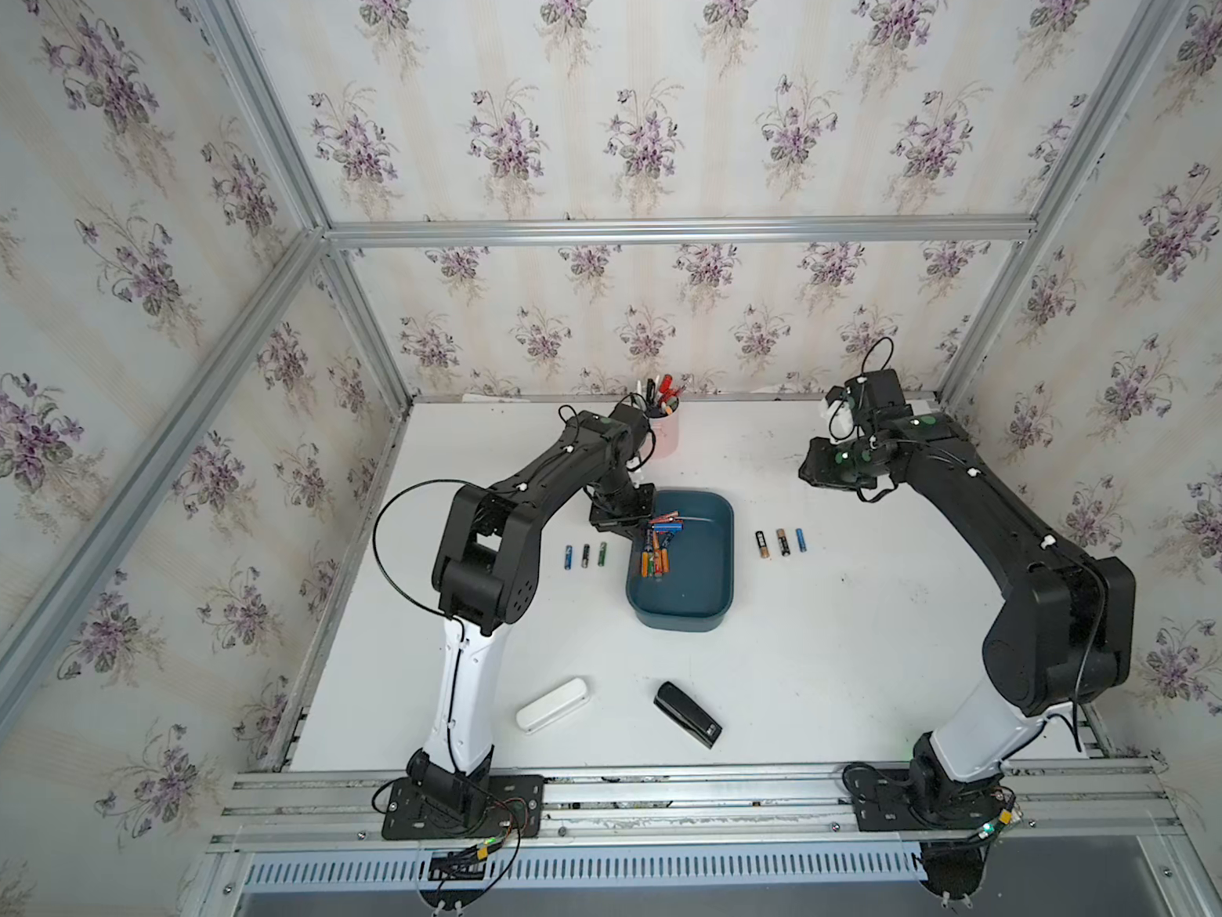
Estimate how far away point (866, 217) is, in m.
0.98
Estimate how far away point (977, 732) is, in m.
0.58
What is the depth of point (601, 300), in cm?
109.3
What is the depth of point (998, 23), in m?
0.78
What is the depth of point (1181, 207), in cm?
75.3
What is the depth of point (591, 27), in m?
0.78
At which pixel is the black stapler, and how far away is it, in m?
(695, 723), 0.786 m
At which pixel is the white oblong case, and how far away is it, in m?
(534, 714), 0.793 m
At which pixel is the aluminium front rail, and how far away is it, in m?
(1117, 803), 0.755 m
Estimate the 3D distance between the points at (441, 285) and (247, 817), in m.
0.85
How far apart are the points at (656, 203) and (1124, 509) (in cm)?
86.6
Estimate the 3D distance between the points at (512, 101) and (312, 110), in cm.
29.0
